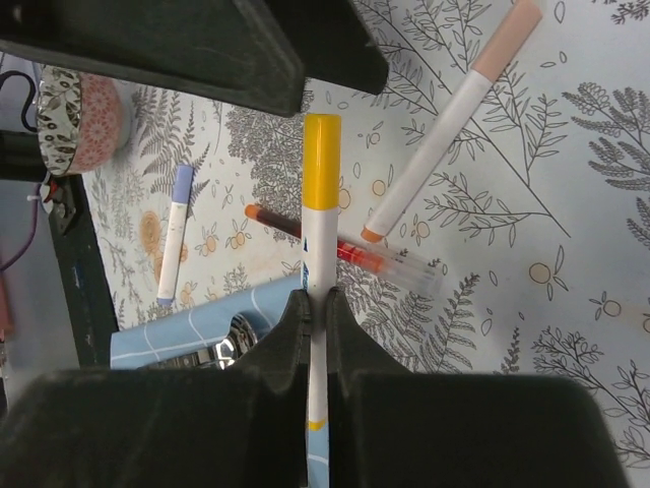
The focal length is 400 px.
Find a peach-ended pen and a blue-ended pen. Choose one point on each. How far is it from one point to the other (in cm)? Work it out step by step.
Peach-ended pen: pixel (457, 122), depth ~ 18.2 cm
Blue-ended pen: pixel (173, 234), depth ~ 33.0 cm
Gap across the image ~ 19.2 cm
Depth gap = 33.0 - 18.2 = 14.8 cm
Distance = sqrt(gap across the image**2 + depth gap**2) = sqrt(19.2**2 + 14.8**2) = 24.2 cm
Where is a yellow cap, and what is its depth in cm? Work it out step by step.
Position in the image: (323, 158)
Edge pixels: (320, 211), (322, 114)
Apparent span = sqrt((322 - 320)**2 + (211 - 114)**2) = 97 px
Actual span ~ 3.0 cm
Distance from the camera = focal length * actual span / apparent span = 400 * 3.0 / 97 = 12.4 cm
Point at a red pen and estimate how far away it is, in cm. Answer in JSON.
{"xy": [345, 249], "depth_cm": 21.7}
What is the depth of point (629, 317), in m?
0.146
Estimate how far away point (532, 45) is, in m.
0.163
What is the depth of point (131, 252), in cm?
39.9
